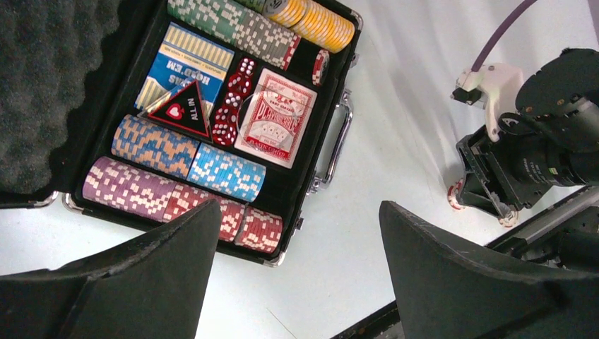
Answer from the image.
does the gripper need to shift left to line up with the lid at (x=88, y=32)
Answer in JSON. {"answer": true}
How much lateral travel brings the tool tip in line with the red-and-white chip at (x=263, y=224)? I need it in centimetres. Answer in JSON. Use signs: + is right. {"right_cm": -3.5}
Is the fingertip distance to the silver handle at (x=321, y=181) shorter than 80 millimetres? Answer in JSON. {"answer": false}
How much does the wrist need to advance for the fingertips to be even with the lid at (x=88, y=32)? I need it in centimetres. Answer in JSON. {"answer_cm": 15.6}
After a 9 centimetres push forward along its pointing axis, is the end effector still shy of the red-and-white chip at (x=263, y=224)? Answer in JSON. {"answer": false}
